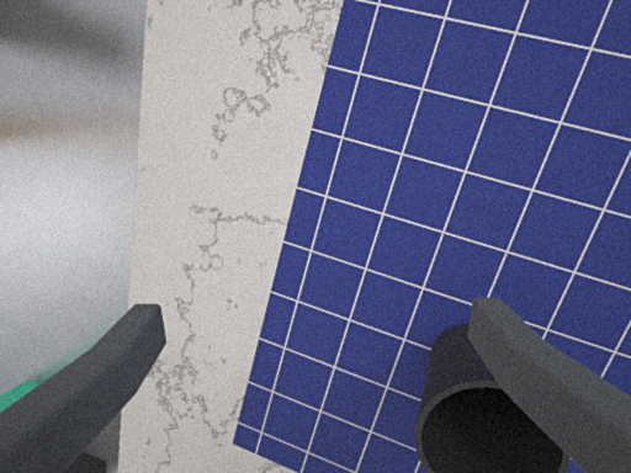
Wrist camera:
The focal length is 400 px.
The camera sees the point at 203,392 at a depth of 0.317 meters.
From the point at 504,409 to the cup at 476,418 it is 0.017 meters.
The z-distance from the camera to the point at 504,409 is 0.228 meters.
